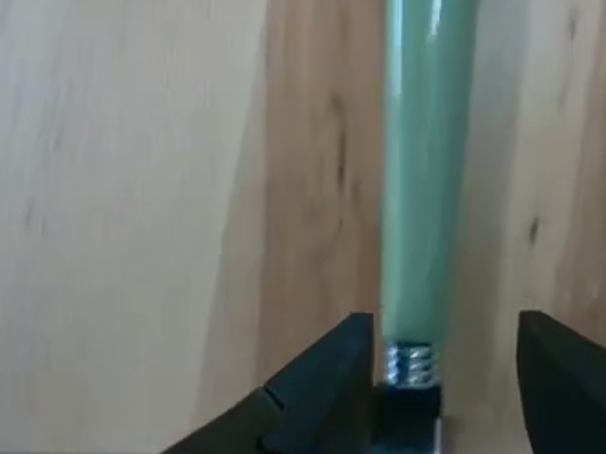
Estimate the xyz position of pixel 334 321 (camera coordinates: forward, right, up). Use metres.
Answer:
(0.119, 0.007, -0.019)

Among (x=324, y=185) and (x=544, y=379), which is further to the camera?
(x=324, y=185)

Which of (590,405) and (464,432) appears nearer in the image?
(590,405)

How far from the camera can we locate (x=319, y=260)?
12.0cm

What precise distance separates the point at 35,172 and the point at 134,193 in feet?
0.067

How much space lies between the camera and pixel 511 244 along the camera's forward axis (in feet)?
0.373

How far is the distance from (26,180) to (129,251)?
0.083 feet

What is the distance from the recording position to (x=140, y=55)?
0.127 meters

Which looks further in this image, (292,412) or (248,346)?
(248,346)

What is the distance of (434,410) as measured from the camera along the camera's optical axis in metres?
0.102

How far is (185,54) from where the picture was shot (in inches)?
4.93

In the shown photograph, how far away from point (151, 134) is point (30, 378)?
2.15 inches

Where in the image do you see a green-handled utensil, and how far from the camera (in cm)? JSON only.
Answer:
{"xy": [422, 143], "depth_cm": 10.0}

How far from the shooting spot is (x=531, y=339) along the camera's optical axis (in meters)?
0.089

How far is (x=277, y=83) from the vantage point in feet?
0.401

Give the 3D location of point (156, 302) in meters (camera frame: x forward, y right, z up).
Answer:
(0.124, -0.029, -0.015)

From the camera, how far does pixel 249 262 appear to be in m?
0.122

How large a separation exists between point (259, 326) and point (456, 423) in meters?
0.043
